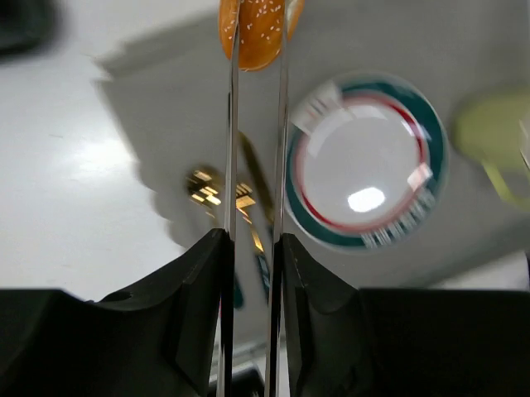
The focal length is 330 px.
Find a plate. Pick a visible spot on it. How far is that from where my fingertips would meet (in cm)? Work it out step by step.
Where the fingertips would meet: pixel (251, 238), depth: about 14.9 cm
Plate: pixel (367, 156), depth: about 38.2 cm
Forward = object depth - fingertip depth = 38.2 - 14.9 = 23.3 cm
Right of the fingertips: about 12.6 cm
Down from the fingertips: about -6.9 cm
Distance = sqrt(forward^2 + right^2 + down^2) = sqrt(23.3^2 + 12.6^2 + (-6.9)^2) = 27.4 cm
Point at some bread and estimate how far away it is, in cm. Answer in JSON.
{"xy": [260, 16], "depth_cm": 23.2}
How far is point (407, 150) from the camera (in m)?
0.386
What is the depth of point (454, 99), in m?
0.383
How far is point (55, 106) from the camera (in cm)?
33.1
